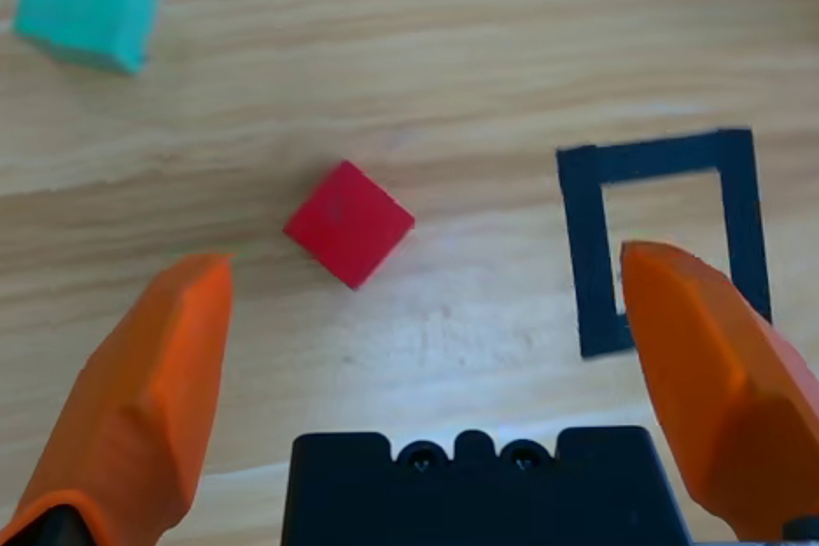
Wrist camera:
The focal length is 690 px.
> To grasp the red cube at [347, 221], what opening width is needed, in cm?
I'd say 4.0 cm.
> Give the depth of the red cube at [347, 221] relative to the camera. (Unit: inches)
Close to 11.2 in.
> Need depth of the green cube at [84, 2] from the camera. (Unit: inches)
Estimated at 10.7 in.
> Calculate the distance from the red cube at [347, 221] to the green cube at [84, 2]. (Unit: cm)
About 13.6 cm apart.
